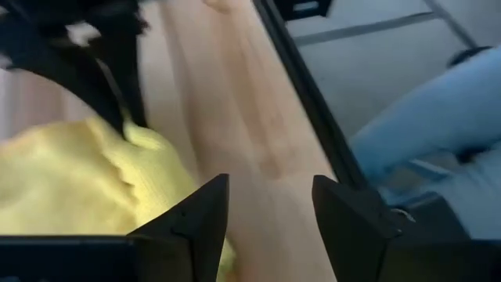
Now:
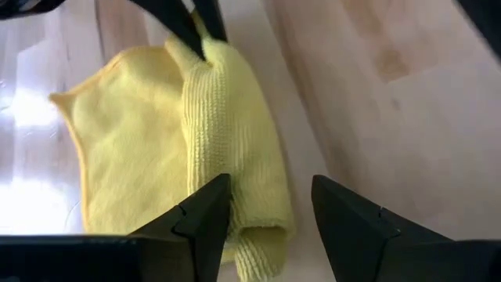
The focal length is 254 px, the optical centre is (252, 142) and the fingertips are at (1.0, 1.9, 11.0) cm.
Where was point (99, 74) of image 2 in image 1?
[5, 148]
